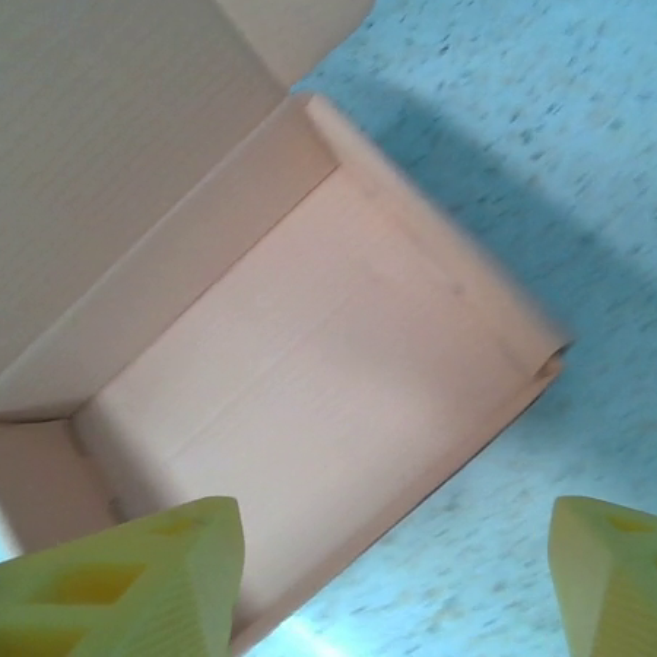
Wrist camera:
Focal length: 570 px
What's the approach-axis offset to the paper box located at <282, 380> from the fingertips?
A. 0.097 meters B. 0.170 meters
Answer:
A. 0.097 meters
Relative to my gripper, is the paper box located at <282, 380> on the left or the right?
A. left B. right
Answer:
A. left
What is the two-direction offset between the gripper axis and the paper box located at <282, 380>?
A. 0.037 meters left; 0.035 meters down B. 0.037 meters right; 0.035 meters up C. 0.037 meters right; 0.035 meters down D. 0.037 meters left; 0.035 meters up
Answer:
A. 0.037 meters left; 0.035 meters down
